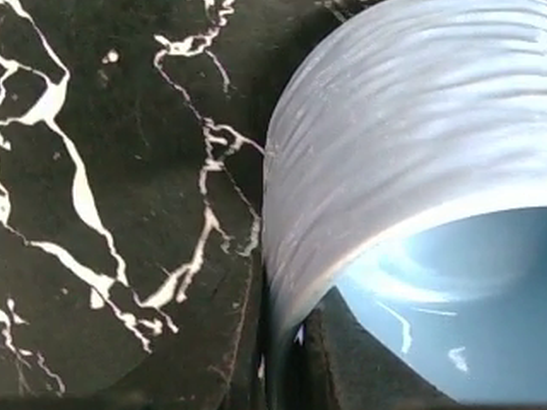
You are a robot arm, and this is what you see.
> Of the surface at (81, 292) and the surface at (286, 330), which lies nearer to the camera?
the surface at (286, 330)
> ok so the surface at (344, 402) and the surface at (166, 187), which one is further away from the camera in this shot
the surface at (166, 187)
> If you stretched a string from the surface at (329, 52) straight to the surface at (411, 123), how long would it be?
approximately 4.5 centimetres
> In terms of depth, which comes first from the camera: the surface at (329, 52) or the surface at (411, 123)?
the surface at (411, 123)
> Can you estimate how far the surface at (286, 330) is from the surface at (344, 402)?
approximately 3.8 centimetres
> So how far is the surface at (62, 108) from the surface at (81, 292)?
approximately 6.4 centimetres
> Say the depth of the surface at (62, 108).
approximately 19.6 centimetres
